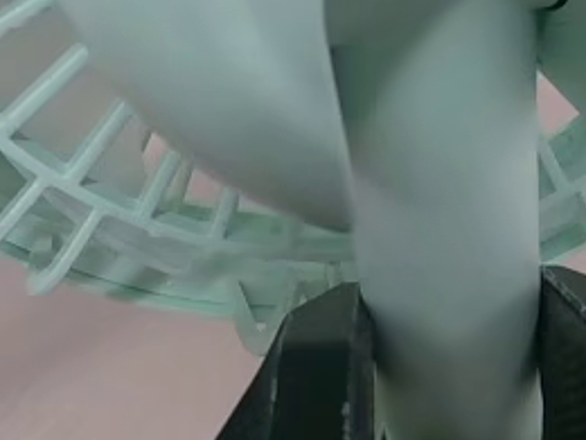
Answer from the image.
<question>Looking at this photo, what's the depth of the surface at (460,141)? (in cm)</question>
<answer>7.1cm</answer>
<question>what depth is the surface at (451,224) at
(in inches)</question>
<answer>3.0in</answer>
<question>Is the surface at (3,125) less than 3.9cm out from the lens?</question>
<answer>nope</answer>
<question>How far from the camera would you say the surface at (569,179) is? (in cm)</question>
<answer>10.7cm</answer>
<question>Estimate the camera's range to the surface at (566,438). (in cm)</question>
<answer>7.8cm</answer>
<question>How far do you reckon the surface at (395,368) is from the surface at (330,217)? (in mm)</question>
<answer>25mm</answer>
